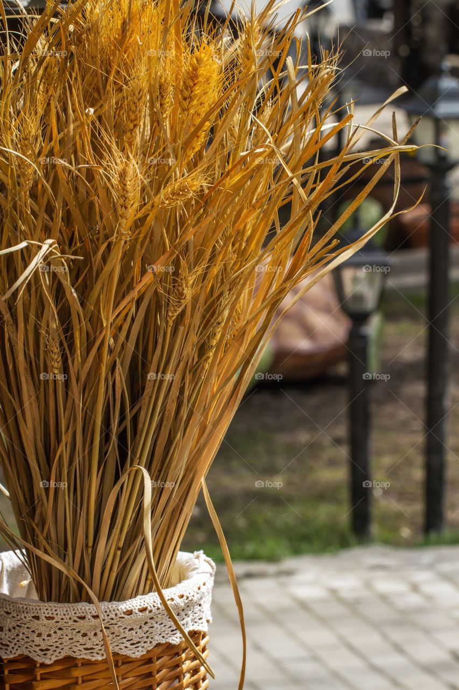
Is the distance from the camera to the spot at (255, 235) greater than the distance to the black lantern near (360, 308)? Return a boolean.
false

How much distance separates the camera from the spot at (241, 210)? Measure in metres. No need to be exact. Reply in plain English.
From the lens, the spot at (241, 210) is about 1.9 m away.

i need the depth for the spot at (270, 81)
Measure in metres. No need to be exact. Reply in plain English.
From where the picture was taken, the spot at (270, 81) is about 2.0 m away.

Along the viewing direction, how far away is the spot at (241, 200)? Measure in metres. No need to be exact. Reply in plain English.
From where the picture was taken, the spot at (241, 200) is about 1.9 m away.

Measure the black lantern near (360, 308) to the spot at (270, 81), straight line. Measure in metres. No need to be exact. Reply in plain English.
Taking depth into account, the black lantern near (360, 308) and the spot at (270, 81) are 2.1 m apart.

